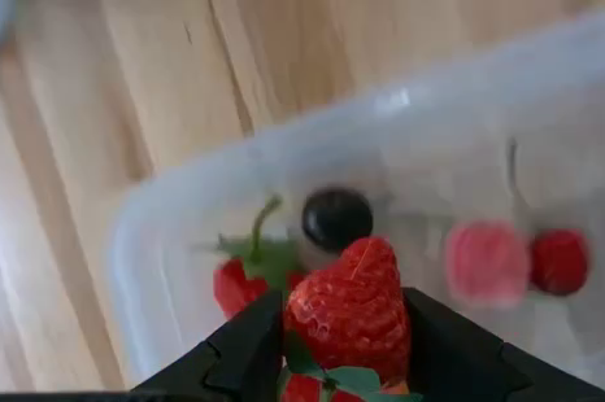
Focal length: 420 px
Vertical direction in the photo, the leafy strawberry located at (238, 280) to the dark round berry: up.
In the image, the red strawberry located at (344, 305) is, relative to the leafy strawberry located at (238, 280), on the right.
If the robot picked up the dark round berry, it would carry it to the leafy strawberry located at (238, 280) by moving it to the left in the frame.
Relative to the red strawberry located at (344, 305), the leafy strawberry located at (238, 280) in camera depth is farther.
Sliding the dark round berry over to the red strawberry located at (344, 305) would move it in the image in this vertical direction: down.
